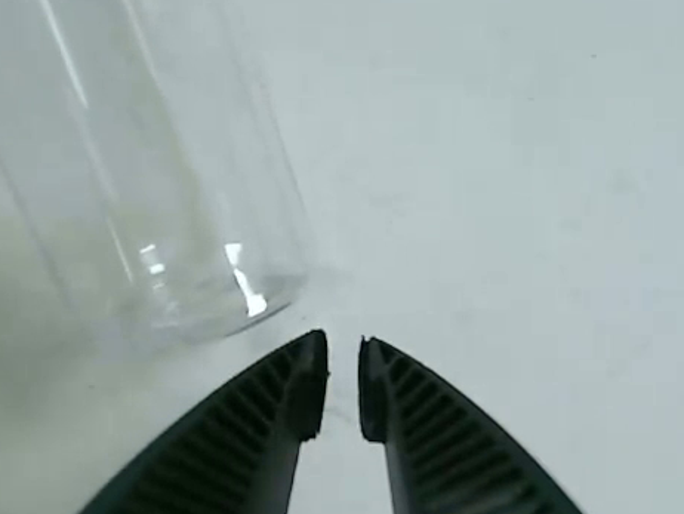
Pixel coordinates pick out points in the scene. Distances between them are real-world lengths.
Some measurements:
pixel 271,142–pixel 39,116 distance: 5cm
pixel 271,142 camera depth: 16cm
pixel 119,185 distance from pixel 147,489: 7cm
